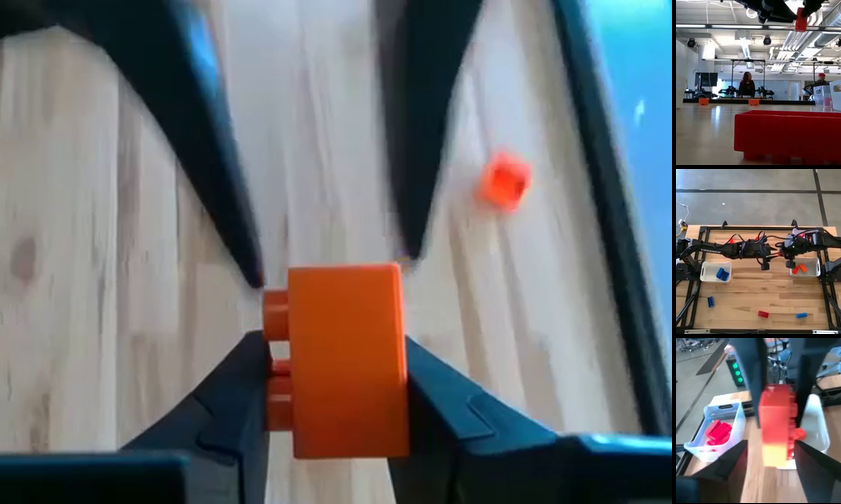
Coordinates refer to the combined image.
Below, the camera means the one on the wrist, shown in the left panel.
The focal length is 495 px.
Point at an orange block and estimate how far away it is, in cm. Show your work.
Pixel: (348, 359)
Opposite edges: (332, 266), (340, 458)
Apparent size = √((340 - 332)² + (458 - 266)²) = 192 px
Actual size ≈ 3.2 cm
Depth = focal length · actual size / apparent size = 495 · 3.2 / 192 = 8.2 cm
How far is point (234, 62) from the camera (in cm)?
42.0
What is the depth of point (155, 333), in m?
0.36
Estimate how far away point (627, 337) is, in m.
0.41
